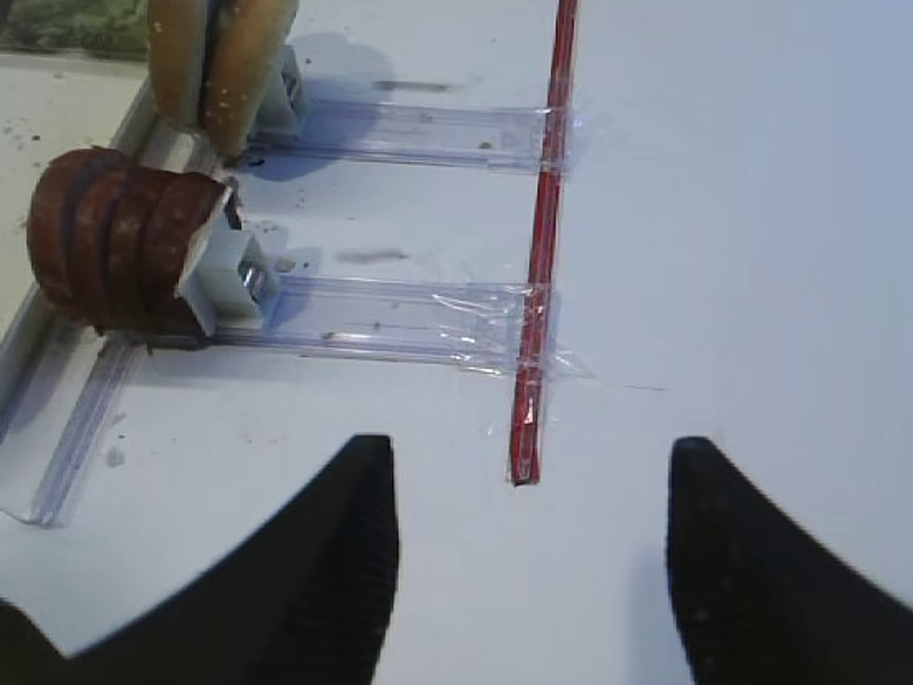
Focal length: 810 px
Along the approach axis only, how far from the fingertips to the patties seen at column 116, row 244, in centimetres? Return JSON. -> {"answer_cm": 16.5}
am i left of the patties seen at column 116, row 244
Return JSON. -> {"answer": false}
